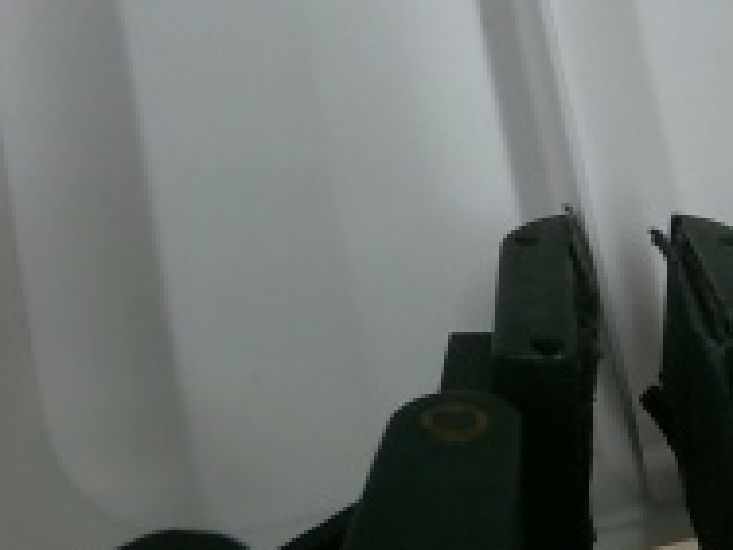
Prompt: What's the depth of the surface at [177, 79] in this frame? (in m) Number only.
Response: 0.195

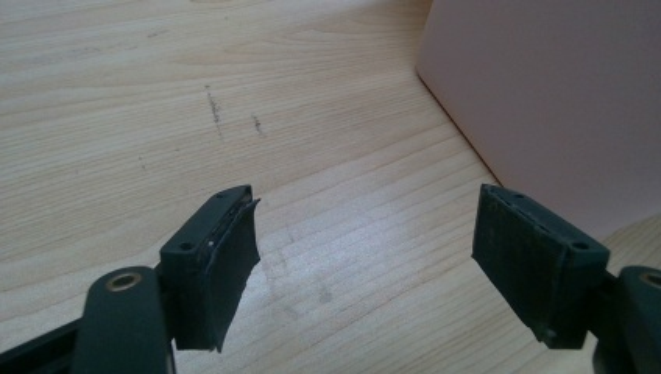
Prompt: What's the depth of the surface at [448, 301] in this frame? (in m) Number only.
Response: 0.157

